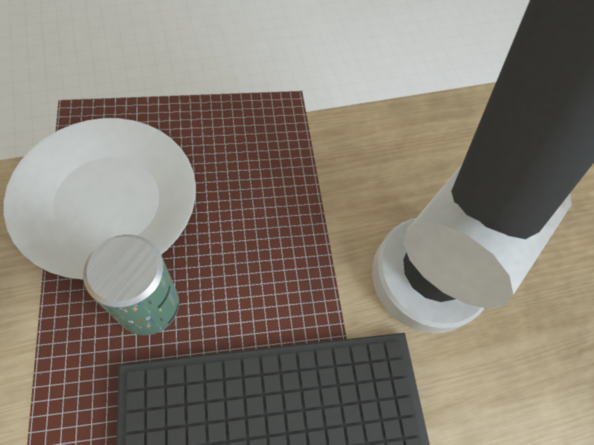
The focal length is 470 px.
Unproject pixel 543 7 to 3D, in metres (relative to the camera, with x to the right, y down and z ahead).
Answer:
(0.123, -0.107, 0.234)

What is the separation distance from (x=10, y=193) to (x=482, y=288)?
1.639ft

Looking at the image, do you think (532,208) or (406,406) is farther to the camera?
(406,406)

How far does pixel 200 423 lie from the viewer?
45.2 cm

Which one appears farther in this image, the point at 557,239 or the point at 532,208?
the point at 557,239

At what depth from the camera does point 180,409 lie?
1.484 feet

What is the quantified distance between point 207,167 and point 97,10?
169.1cm

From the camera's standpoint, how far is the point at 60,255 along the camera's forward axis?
0.507 meters

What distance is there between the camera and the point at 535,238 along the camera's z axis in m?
0.374

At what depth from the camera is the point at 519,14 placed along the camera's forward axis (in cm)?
217.1

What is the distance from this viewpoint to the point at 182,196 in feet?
1.801

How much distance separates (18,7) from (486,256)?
2.157 m

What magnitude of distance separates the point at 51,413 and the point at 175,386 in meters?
0.121

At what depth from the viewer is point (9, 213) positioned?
20.17 inches

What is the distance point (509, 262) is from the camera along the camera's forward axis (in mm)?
358

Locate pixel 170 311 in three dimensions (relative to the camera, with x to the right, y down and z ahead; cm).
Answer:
(-12.8, 9.1, 47.4)

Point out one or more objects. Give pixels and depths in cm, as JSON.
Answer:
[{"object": "keyboard", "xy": [276, 397], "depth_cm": 46.6}, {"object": "plate", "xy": [97, 192], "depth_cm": 55.4}, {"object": "can", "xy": [132, 283], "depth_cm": 39.3}]

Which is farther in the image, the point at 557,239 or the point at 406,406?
the point at 557,239
